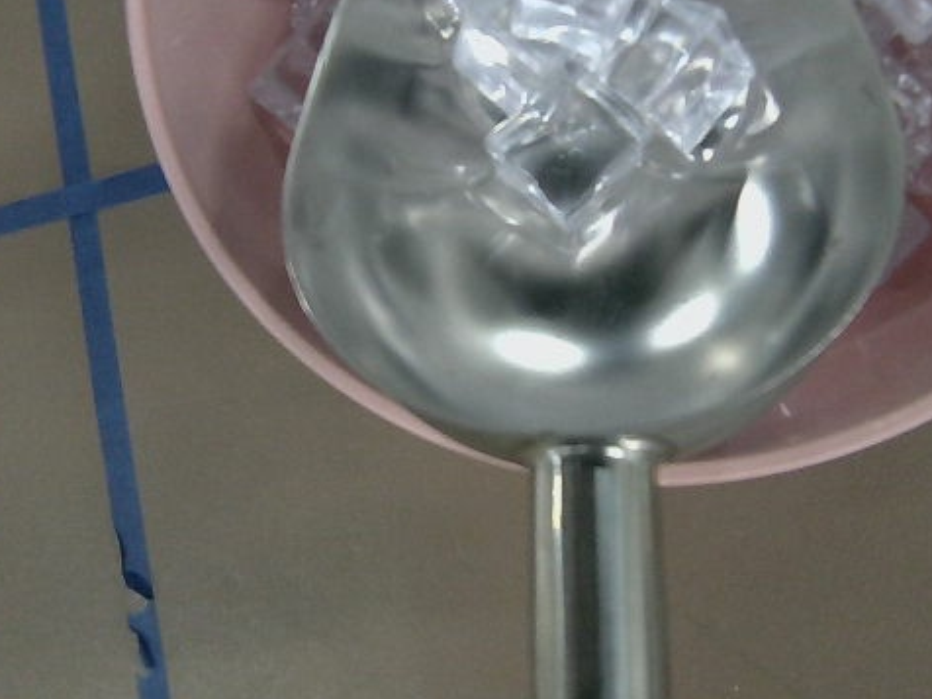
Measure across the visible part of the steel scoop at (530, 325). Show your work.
True size ≈ 8.2 cm
Opposite edges: (316, 325), (842, 325)
Size in pixels = 842 − 316 = 526 px
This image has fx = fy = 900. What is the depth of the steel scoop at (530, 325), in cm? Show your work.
Depth = focal length × true size / size in pixels = 900 × 8.2 / 526 = 14.0 cm
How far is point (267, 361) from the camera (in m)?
0.273
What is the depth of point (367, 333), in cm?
13.8
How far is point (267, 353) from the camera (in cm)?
27.3
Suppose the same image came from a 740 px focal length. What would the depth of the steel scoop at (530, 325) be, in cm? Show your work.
Depth = focal length × true size / size in pixels = 740 × 8.2 / 526 = 11.5 cm
